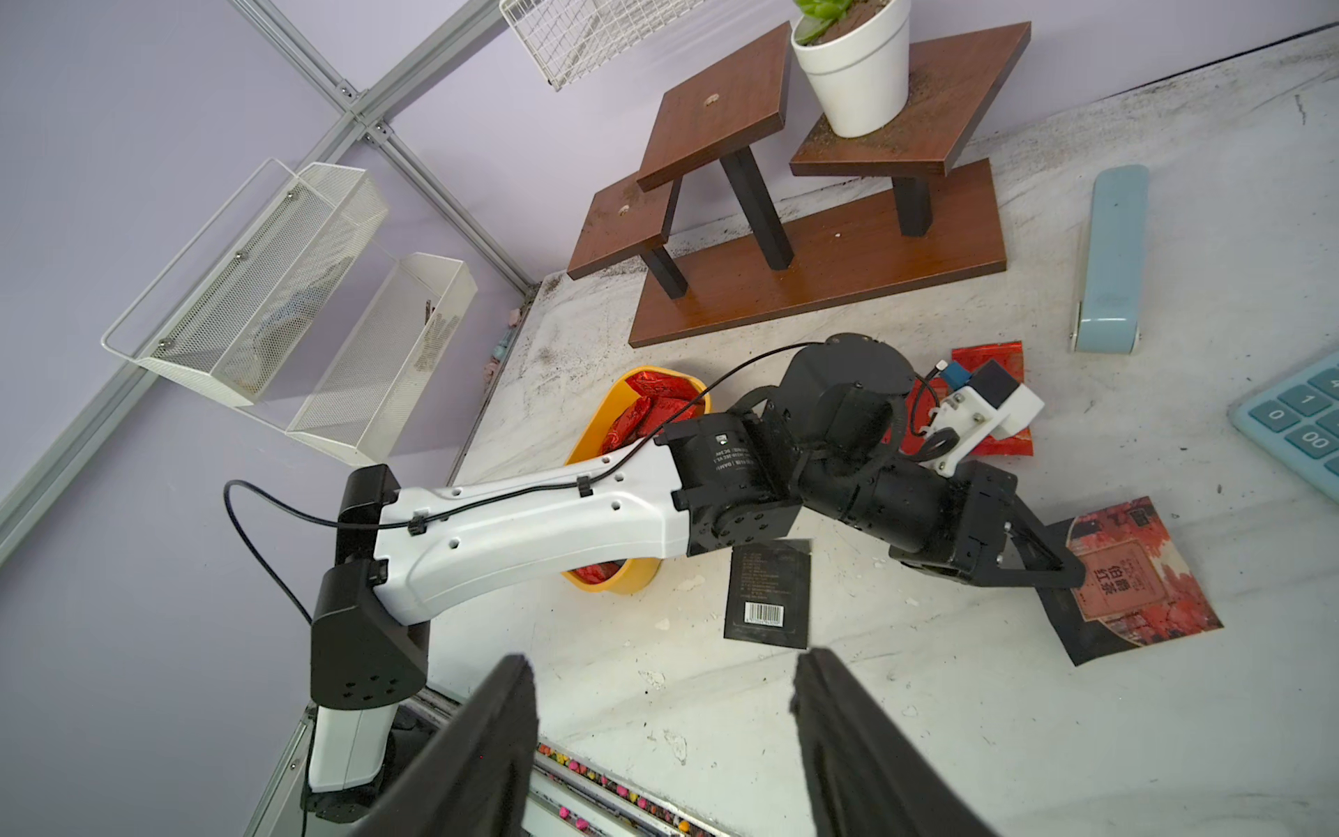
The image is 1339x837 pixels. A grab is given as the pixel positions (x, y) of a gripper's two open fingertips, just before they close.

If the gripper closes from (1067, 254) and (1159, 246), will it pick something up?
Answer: Yes

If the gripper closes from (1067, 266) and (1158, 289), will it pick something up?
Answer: Yes

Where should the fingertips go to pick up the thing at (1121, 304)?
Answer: [[1066, 270], [1157, 266]]

